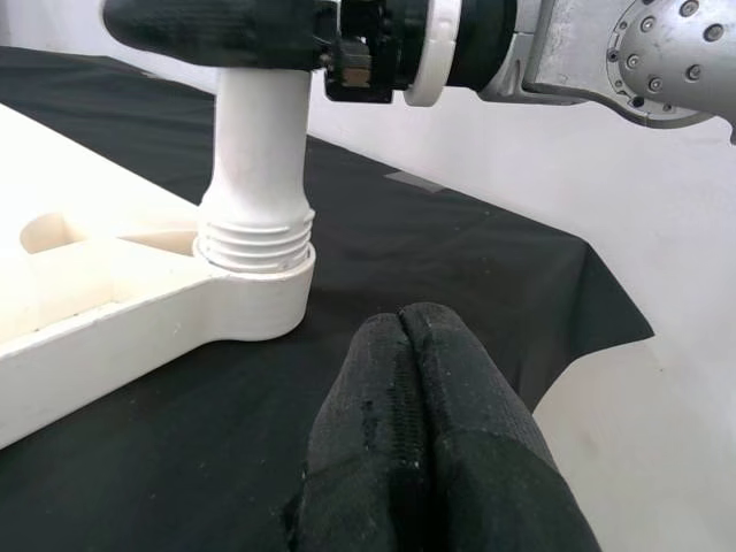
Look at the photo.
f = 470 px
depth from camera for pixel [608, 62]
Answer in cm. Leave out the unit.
17.9

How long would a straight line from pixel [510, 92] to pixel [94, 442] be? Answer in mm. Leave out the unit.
211

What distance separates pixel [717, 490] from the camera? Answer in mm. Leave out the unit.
494

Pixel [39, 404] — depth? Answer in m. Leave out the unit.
0.179

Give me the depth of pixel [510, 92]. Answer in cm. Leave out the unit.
18.8

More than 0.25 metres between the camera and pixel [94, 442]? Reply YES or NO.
NO

